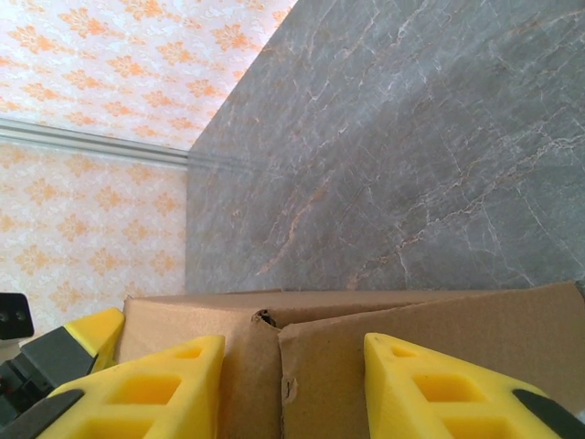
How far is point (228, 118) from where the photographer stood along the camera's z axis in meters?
0.607

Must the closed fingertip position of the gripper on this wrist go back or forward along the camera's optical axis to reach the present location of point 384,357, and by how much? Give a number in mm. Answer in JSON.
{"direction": "back", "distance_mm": 17}

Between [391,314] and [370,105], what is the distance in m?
0.238

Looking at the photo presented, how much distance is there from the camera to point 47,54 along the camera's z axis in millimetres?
540

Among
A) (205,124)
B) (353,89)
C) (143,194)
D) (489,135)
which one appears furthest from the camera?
(143,194)

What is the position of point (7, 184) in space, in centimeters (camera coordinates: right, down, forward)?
(-57.3, -6.4, 70.3)

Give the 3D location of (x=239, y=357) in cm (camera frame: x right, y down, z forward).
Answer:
(-1.3, 3.3, 8.4)

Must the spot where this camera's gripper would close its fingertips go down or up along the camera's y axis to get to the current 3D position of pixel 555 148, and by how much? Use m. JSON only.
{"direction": "up", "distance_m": 0.070}

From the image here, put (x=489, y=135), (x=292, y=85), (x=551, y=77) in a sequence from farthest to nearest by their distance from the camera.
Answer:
(x=292, y=85) → (x=489, y=135) → (x=551, y=77)

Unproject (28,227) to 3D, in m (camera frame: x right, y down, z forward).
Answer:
(-0.533, 0.021, 0.704)

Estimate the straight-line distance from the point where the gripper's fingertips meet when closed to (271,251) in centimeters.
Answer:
33.9

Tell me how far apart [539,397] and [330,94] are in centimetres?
32.9

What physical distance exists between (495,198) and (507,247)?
29 mm

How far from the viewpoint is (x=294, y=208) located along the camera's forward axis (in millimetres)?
394

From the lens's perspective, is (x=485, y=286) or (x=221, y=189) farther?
(x=221, y=189)

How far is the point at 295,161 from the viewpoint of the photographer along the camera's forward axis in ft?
1.315

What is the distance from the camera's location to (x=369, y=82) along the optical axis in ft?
0.998

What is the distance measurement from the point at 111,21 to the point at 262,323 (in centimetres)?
55.1

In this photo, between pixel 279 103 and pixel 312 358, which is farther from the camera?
pixel 279 103

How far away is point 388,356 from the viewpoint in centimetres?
7.7

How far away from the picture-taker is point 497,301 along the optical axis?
12.8 cm

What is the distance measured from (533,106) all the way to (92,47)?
22.91 inches

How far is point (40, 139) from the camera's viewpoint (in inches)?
28.86

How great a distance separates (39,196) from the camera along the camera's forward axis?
727mm

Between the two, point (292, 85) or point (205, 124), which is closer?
point (292, 85)

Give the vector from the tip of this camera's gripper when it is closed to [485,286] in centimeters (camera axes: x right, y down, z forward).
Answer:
(10.9, 0.5, 11.1)

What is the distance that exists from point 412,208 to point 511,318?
0.132m
